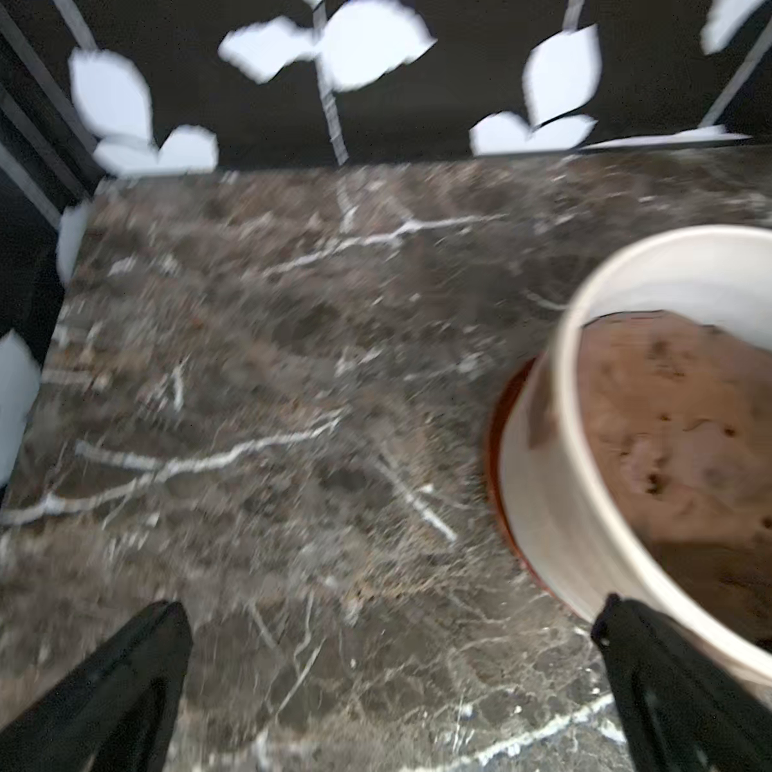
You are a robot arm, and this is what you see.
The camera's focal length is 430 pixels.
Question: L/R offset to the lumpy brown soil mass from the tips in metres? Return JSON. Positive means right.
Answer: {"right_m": 0.193}

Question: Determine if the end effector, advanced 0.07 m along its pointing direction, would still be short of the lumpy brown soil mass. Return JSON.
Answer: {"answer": true}

